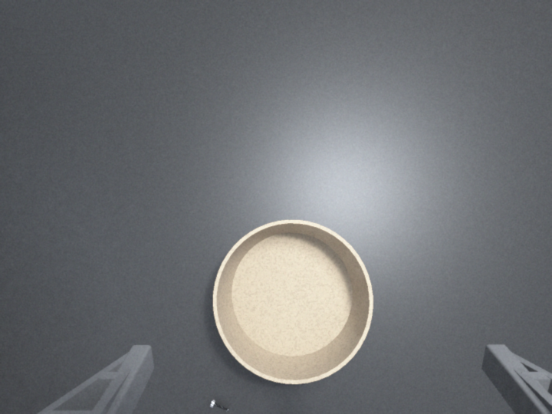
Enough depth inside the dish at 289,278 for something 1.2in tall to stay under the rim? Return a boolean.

True

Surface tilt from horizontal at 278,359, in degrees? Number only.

79

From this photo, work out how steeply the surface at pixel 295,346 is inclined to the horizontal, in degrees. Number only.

0

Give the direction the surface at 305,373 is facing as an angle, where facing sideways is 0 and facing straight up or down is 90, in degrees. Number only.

1

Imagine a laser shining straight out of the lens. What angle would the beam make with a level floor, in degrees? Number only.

82

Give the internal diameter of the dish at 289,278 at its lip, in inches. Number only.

5.4

